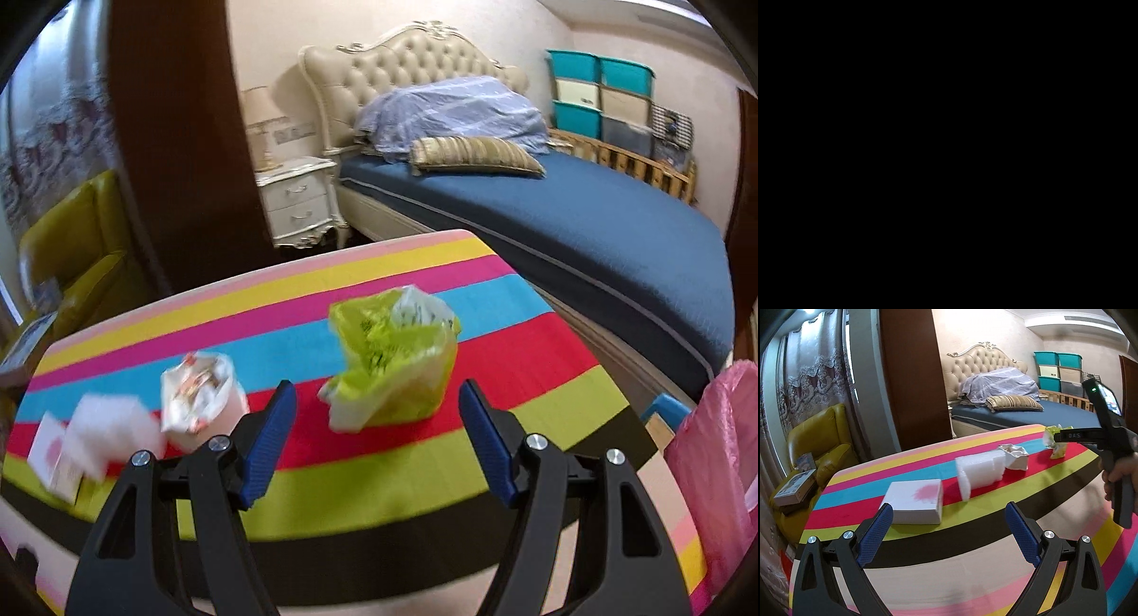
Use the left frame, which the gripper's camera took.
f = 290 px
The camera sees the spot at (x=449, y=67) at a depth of 1496 mm.
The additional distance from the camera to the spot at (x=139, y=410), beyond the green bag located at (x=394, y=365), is 25 mm.
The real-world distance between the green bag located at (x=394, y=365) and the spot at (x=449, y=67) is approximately 2300 mm.
